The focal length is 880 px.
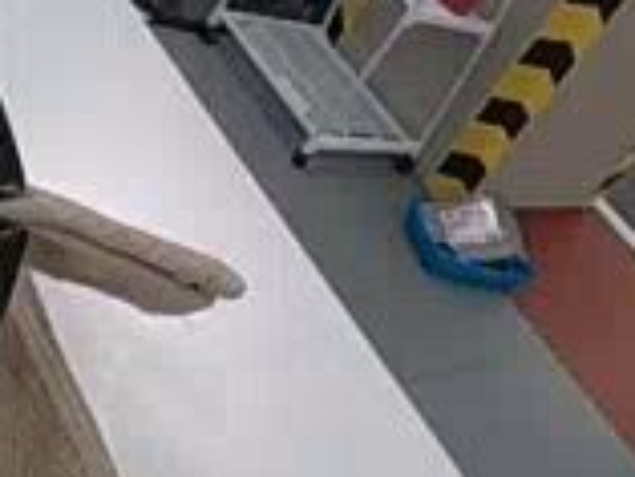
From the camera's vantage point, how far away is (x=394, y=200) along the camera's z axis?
90.89 inches

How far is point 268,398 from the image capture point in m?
0.386

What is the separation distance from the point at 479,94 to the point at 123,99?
1.908m

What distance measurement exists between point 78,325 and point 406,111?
215.4 centimetres

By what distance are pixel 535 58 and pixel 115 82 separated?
6.009 feet

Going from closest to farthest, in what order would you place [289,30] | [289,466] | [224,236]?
[289,466] → [224,236] → [289,30]

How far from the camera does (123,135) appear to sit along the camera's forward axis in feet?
1.543

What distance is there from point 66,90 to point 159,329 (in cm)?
16.6

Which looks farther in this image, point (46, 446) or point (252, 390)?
point (252, 390)

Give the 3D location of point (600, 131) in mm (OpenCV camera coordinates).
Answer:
(827, -315, 2554)

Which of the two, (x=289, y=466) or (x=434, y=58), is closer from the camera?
(x=289, y=466)

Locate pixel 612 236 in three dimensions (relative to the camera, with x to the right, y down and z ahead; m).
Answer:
(0.964, -0.008, 2.866)

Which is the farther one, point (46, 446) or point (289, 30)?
point (289, 30)

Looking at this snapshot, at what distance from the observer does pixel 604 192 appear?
3.157 meters

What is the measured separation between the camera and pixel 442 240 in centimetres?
213.6

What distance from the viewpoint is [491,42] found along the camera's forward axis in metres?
2.251

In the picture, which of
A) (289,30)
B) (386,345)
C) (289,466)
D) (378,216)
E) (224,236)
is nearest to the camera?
(289,466)

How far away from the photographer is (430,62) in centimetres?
237.9

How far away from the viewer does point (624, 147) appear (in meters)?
2.737

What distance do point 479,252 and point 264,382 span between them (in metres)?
1.796

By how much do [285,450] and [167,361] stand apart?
6.2cm

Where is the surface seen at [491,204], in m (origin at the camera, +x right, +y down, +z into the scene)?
(0.433, -0.087, 2.189)

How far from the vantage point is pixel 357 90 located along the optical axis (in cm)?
246.3
